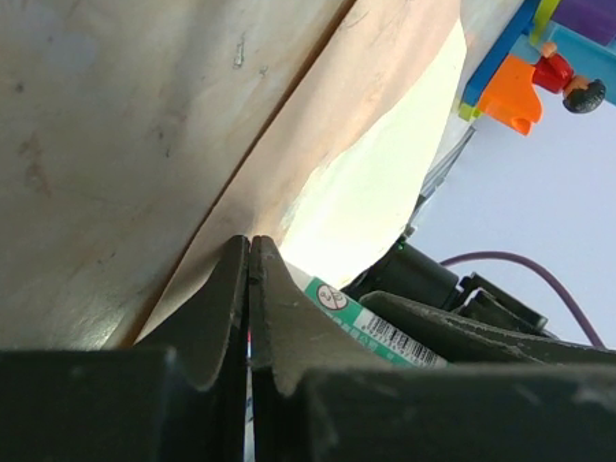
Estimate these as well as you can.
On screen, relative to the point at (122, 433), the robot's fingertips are higher.
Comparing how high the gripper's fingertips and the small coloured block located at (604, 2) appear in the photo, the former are lower.
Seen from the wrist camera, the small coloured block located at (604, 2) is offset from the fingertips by 0.209 m to the right.
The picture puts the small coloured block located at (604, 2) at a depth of 0.345 m.
